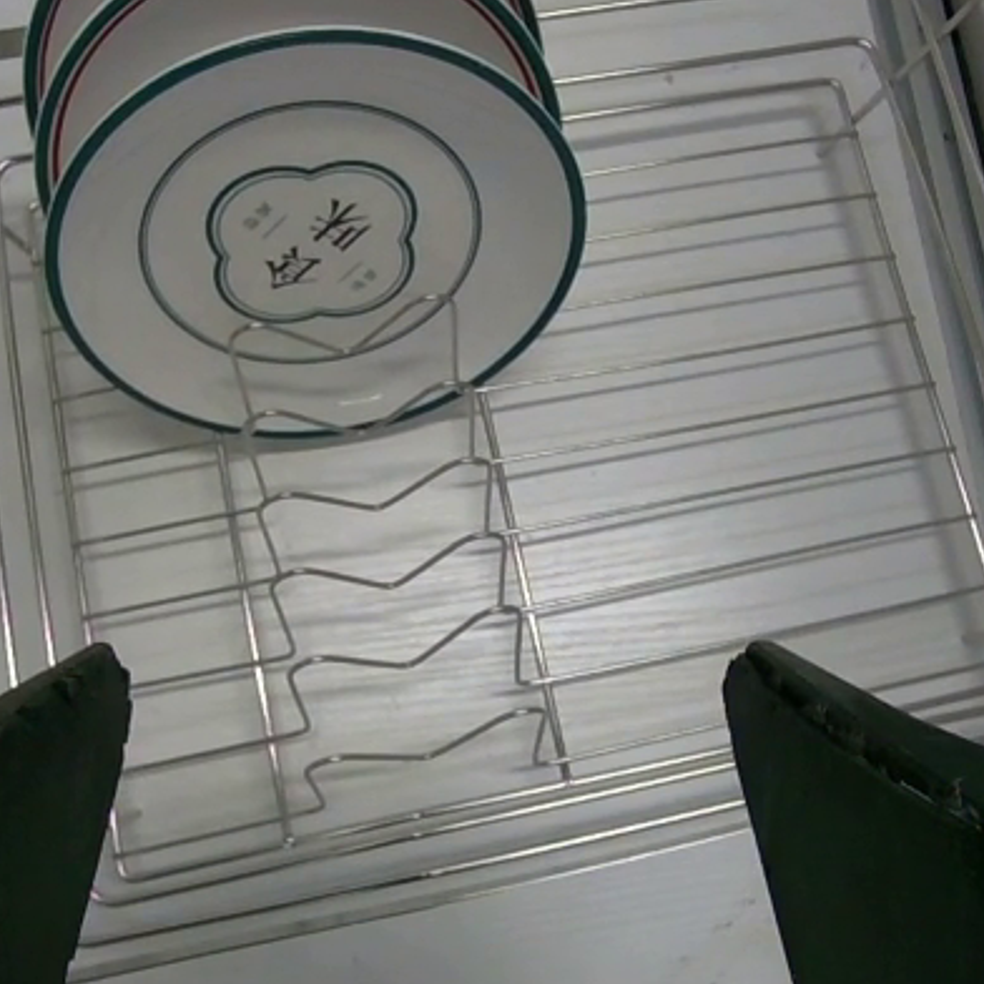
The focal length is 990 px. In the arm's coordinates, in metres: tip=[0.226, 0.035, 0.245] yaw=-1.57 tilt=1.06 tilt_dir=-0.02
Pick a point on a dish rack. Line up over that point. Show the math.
Dish rack: at (427, 651)
Spot straight below the gripper: (404, 703)
Error right in the picture ≈ 0.009 m
Error up in the picture ≈ 0.020 m
Picture right, in the arm's axes = (cos(yaw), sin(yaw)) = (cos(-1.57), sin(-1.57)) = (0.001, -1.000)
Picture up, in the arm's axes = (-sin(yaw), cos(yaw)) = (1.000, 0.001)
Move = error right × picture right + error up × picture up = 0.009 × (0.001, -1.000) + 0.020 × (1.000, 0.001) = (0.020, -0.009) m
Goal = tip + move = (0.226, 0.035) + (0.020, -0.009) = (0.246, 0.026) m
Distance to move = √(0.020² + (-0.009)²) = 0.022 m
Lined up already (within 0.02 m)? 0.022 ≥ 0.02, so no
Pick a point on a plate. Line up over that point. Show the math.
Plate: at (310, 181)
Spot straight below the gripper: (404, 703)
Error right in the picture ≈ -0.031 m
Error up in the picture ≈ 0.160 m
Picture right, in the arm's axes = (cos(yaw), sin(yaw)) = (cos(-1.57), sin(-1.57)) = (0.001, -1.000)
Picture up, in the arm's axes = (-sin(yaw), cos(yaw)) = (1.000, 0.001)
Move = error right × picture right + error up × picture up = -0.031 × (0.001, -1.000) + 0.160 × (1.000, 0.001) = (0.160, 0.031) m
Goal = tip + move = (0.226, 0.035) + (0.160, 0.031) = (0.386, 0.066) m
Distance to move = √(0.160² + 0.031²) = 0.163 m
Lined up already (within 0.02 m)? 0.163 ≥ 0.02, so no
